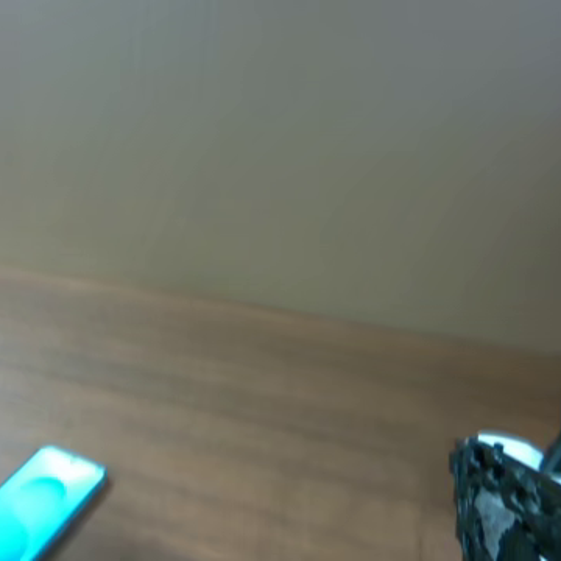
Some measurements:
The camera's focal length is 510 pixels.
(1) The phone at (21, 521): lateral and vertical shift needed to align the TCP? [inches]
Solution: left 5.7 inches, down 9.6 inches
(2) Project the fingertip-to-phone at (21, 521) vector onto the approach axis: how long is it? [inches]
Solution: approx. 7.5 inches
